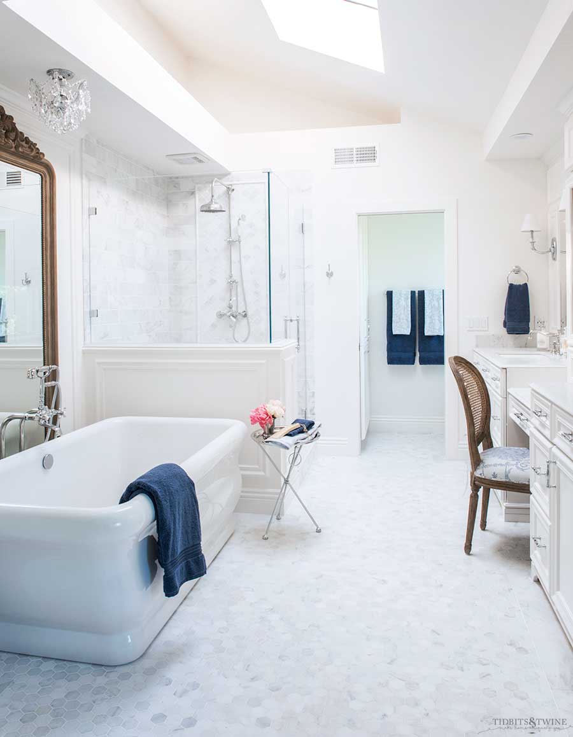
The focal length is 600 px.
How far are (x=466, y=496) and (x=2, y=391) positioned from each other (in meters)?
2.71

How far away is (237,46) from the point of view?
4.40 meters

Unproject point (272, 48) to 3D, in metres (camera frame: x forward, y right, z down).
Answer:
(4.19, -0.10, -2.24)

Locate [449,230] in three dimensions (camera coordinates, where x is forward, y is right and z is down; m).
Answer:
(4.58, 1.25, -1.06)

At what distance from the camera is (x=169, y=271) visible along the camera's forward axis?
3711mm

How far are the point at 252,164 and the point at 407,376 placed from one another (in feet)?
8.14

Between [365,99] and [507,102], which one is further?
[365,99]

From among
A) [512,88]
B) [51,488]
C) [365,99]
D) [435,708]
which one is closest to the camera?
[435,708]

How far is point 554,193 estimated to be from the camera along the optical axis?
4.16 metres

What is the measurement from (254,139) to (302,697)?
413cm

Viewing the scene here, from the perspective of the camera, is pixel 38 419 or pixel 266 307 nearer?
pixel 38 419

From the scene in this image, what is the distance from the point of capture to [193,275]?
143 inches

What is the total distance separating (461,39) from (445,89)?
80 centimetres

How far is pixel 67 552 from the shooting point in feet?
5.90

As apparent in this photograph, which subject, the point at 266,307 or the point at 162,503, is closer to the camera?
the point at 162,503

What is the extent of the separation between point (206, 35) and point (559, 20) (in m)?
2.82

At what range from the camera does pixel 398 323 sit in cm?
566

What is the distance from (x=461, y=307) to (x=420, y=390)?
1393 millimetres

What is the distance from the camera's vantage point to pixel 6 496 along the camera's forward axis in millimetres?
2369

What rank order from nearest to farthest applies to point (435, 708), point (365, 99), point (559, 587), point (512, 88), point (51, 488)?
point (435, 708) < point (559, 587) < point (51, 488) < point (512, 88) < point (365, 99)

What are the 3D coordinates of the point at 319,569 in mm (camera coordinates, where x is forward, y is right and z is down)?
(2682, 147, 900)

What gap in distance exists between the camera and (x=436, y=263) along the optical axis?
18.6ft

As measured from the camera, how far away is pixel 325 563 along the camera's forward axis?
8.99 ft
